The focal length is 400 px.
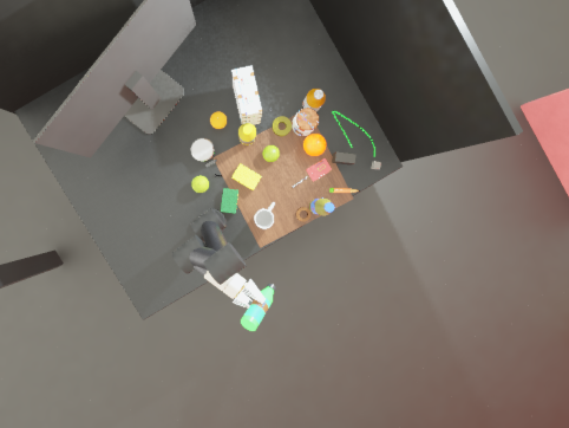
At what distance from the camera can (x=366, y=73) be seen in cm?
161.3

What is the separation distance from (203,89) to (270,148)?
0.339 meters

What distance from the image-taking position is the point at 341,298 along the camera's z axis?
2.361 meters

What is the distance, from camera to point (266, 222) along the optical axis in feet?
4.913

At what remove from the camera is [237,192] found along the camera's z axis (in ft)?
4.782

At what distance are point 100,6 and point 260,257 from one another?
1.505 metres

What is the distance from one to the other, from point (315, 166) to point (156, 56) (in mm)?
674

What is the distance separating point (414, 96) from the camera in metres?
1.377

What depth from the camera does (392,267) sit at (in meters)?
2.384

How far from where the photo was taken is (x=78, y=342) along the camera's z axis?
2.217 metres

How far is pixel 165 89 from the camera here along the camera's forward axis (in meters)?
1.437

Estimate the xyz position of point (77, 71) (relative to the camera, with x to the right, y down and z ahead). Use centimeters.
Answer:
(-75.2, -51.7, 139.1)

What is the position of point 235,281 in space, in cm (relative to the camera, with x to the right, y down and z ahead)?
(-14.6, 20.2, 116.9)

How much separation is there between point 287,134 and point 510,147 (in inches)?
63.94

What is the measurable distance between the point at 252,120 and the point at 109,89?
47.8 centimetres

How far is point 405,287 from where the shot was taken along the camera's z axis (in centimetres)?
239.7

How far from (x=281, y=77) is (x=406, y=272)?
1.448 m

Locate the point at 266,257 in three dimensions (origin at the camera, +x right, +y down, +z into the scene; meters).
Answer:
(-0.108, 0.252, 2.307)
